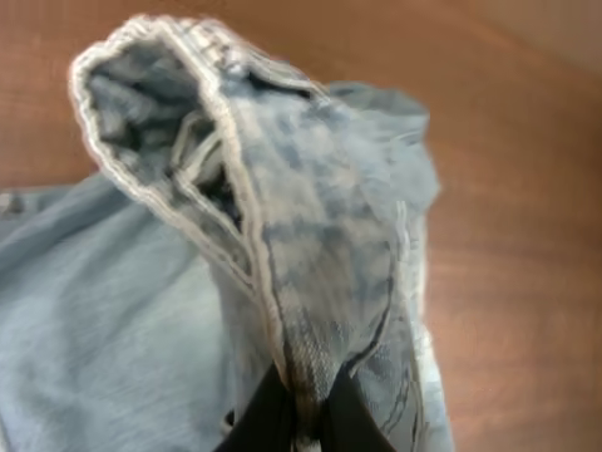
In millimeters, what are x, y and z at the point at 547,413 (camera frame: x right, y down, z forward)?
(236, 180, 380)

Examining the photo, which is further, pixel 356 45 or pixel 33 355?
pixel 356 45

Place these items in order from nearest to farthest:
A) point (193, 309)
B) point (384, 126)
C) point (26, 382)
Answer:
point (26, 382)
point (193, 309)
point (384, 126)

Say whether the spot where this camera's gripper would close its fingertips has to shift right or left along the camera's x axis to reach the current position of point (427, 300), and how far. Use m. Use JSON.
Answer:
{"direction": "right", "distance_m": 0.099}

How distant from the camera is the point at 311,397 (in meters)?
0.075

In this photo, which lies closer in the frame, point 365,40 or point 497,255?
point 365,40

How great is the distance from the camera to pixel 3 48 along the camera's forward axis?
0.668 ft

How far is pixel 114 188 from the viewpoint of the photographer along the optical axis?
8.60 inches

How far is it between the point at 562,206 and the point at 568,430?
0.227 metres

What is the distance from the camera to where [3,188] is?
0.649ft

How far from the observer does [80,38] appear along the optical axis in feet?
0.725

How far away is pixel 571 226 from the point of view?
43.1 centimetres

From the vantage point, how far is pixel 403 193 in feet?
1.013

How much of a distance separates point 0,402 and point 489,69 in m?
0.444

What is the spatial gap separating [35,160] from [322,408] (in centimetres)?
20.4

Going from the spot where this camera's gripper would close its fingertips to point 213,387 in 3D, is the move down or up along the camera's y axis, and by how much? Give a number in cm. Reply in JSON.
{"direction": "down", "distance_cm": 5.8}

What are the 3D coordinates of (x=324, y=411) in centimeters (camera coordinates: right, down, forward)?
(0.4, 3.1, 6.7)

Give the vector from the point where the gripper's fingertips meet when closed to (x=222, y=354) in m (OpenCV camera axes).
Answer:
(-0.046, 0.040, 0.140)

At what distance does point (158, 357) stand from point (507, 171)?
344 millimetres

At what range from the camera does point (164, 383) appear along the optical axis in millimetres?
223

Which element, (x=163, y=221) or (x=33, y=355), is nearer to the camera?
(x=33, y=355)

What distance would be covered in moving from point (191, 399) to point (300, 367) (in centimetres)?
17.0

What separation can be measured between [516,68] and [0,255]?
1.501 feet

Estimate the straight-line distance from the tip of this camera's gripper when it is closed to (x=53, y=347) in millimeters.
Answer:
163

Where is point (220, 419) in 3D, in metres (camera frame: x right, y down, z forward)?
(-0.046, 0.110, 0.232)

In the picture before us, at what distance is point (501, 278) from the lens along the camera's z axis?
1.203 feet

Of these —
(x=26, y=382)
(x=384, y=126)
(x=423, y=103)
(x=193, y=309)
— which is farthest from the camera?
(x=423, y=103)
